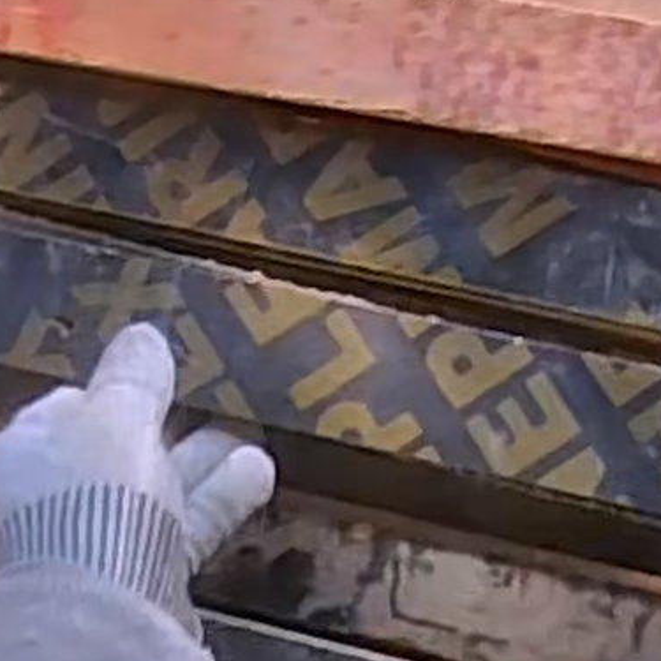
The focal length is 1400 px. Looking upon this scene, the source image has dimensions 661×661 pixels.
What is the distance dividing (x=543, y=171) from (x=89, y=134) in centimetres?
16.5

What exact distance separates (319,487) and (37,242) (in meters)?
0.139

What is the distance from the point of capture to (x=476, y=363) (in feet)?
1.618

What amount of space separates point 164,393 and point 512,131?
0.151m

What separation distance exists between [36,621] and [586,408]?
210 mm

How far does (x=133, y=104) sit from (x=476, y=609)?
0.227 m

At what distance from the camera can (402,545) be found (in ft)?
1.751

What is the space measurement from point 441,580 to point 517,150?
16.5 cm

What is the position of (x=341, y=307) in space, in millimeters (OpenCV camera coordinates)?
(4, -8, 500)

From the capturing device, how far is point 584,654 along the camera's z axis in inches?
21.14

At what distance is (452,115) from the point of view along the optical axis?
486 mm

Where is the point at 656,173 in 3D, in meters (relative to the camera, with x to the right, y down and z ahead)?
(0.113, -0.055, 0.486)

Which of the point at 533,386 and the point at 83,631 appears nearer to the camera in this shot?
the point at 83,631

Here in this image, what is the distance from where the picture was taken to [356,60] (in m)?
0.485

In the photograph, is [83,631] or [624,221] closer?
[83,631]

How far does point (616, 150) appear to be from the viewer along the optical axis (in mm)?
483

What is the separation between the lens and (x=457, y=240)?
0.497 m

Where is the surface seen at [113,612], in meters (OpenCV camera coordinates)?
(-0.056, 0.072, 0.366)

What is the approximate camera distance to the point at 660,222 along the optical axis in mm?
491

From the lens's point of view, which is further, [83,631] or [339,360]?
[339,360]

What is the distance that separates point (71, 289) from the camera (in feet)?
1.647
